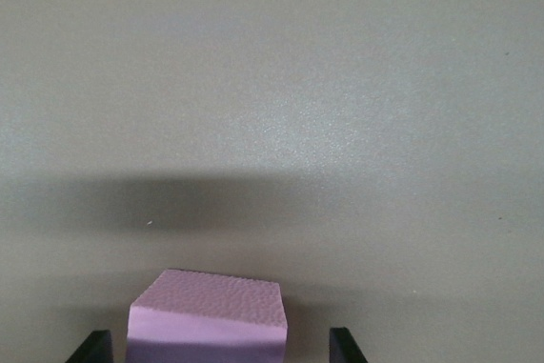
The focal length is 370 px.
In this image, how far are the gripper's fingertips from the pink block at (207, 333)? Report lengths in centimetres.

About 2.8 centimetres.

